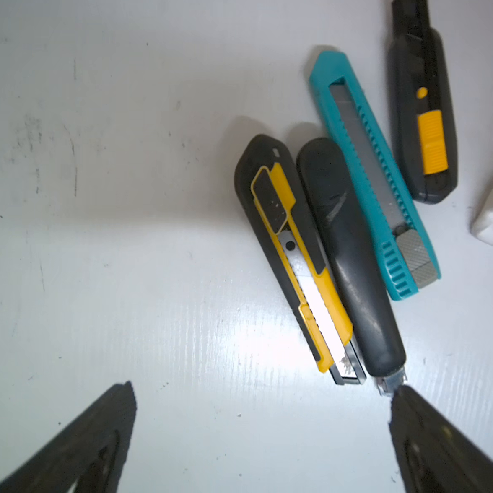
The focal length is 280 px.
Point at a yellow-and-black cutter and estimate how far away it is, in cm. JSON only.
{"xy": [270, 193], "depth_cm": 15.3}
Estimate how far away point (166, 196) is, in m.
0.170
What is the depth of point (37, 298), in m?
0.175
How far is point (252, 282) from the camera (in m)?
0.179
